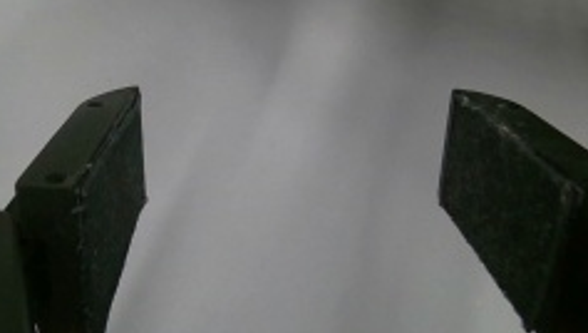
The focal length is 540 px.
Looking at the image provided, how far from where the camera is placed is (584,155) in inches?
3.34

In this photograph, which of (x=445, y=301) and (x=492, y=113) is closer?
(x=492, y=113)

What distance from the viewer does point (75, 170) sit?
0.071 meters

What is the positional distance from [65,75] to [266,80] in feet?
0.236

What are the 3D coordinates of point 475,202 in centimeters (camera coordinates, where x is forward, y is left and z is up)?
(10.1, -3.2, -0.6)

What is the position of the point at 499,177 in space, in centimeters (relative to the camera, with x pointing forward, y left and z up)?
(9.2, -3.3, -0.2)

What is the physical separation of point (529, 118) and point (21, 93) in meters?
0.146

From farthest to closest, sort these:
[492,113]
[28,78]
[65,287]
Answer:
[28,78] > [492,113] > [65,287]

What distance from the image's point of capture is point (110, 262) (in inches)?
3.24

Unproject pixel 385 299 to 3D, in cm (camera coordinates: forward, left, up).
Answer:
(18.7, -3.0, -4.3)

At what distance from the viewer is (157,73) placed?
0.604ft

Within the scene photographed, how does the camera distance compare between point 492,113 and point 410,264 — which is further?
point 410,264

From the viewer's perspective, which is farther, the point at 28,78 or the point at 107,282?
the point at 28,78

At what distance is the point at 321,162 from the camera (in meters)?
0.196

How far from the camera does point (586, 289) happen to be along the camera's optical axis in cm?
8.1

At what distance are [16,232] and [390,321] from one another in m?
0.141

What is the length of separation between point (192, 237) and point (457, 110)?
0.096 meters

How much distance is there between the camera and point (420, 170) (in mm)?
211

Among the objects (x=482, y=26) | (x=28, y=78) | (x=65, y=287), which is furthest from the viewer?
(x=482, y=26)

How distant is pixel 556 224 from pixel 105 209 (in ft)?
0.211

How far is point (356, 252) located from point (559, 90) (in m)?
0.135

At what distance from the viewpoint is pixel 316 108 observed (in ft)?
0.668

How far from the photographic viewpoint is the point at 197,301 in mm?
163
